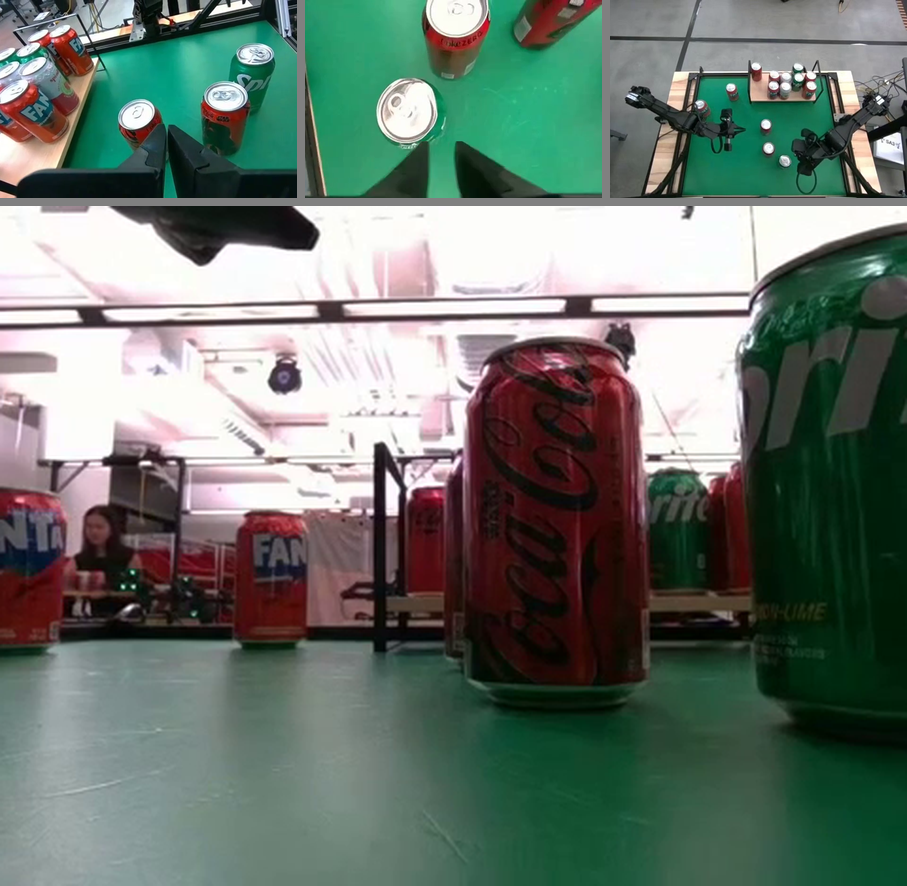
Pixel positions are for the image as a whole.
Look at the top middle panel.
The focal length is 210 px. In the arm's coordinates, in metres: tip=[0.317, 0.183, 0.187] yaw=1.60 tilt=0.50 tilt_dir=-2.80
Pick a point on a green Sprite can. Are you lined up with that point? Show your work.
Green Sprite can: at (408, 111)
Spot straight below the gripper: (456, 145)
Gap right in the image ≈ -0.036 m
Gap up in the image ≈ 0.030 m
Image right, in the arm's axes = (cos(yaw), sin(yaw)) = (cos(1.60), sin(1.60)) = (-0.029, 1.000)
Image up, in the arm's axes = (-sin(yaw), cos(yaw)) = (-1.000, -0.029)
Move = gap right × image right + gap up × image up = -0.036 × (-0.029, 1.000) + 0.030 × (-1.000, -0.029) = (-0.029, -0.037) m
New position = tip + move = (0.317, 0.183) + (-0.029, -0.037) = (0.288, 0.146) m
Length of the move = √((-0.029)² + (-0.037)²) = 0.047 m
Lined up (within 0.02 m)? 0.047 ≥ 0.02, so no
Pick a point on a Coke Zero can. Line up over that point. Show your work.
Coke Zero can: at (454, 33)
Spot straight below the gripper: (456, 145)
Gap right in the image ≈ 0.003 m
Gap up in the image ≈ 0.099 m
Image right, in the arm's axes = (cos(yaw), sin(yaw)) = (cos(1.60), sin(1.60)) = (-0.029, 1.000)
Image up, in the arm's axes = (-sin(yaw), cos(yaw)) = (-1.000, -0.029)
Move = gap right × image right + gap up × image up = 0.003 × (-0.029, 1.000) + 0.099 × (-1.000, -0.029) = (-0.099, 0.000) m
New position = tip + move = (0.317, 0.183) + (-0.099, 0.000) = (0.218, 0.183) m
Length of the move = √((-0.099)² + 0.000²) = 0.099 m
Lined up before moving (within 0.02 m)? 0.099 ≥ 0.02, so no
